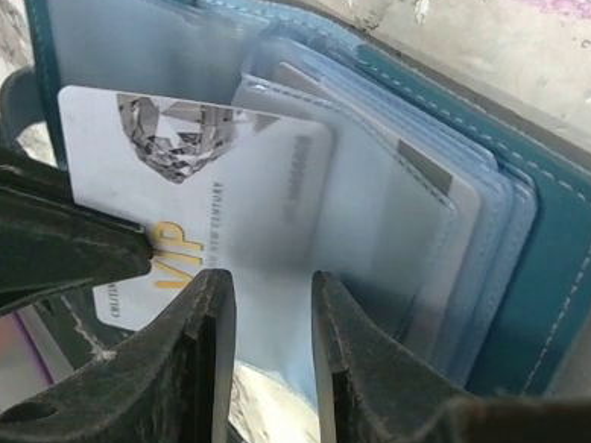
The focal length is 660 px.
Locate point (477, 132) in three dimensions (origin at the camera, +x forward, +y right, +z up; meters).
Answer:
(0.107, 0.030, 0.015)

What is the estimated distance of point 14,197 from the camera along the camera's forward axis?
14.2cm

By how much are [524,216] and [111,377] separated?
0.067 m

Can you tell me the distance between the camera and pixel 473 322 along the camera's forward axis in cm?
12.1

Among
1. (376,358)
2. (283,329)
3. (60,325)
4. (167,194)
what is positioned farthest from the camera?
(60,325)

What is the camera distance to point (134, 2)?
158mm

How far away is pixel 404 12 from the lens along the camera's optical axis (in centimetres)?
11.7

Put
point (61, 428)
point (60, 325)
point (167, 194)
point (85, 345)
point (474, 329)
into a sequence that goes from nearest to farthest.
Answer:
1. point (61, 428)
2. point (474, 329)
3. point (167, 194)
4. point (85, 345)
5. point (60, 325)

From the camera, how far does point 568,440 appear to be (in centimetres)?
3.2

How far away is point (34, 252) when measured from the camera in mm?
149

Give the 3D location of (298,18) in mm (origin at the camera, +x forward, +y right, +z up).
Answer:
(131, 1, 41)

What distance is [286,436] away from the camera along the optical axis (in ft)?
0.702

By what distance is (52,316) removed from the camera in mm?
387

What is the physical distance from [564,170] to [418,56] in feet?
0.115

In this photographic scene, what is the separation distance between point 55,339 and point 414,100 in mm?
341

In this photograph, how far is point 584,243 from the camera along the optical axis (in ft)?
0.329

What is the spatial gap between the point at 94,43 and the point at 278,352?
0.095 metres

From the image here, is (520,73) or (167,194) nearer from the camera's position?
(520,73)

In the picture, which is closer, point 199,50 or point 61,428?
point 61,428

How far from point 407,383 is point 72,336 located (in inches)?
12.43

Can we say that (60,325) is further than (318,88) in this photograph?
Yes

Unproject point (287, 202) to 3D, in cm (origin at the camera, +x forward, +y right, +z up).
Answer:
(14.3, -0.2, 0.4)
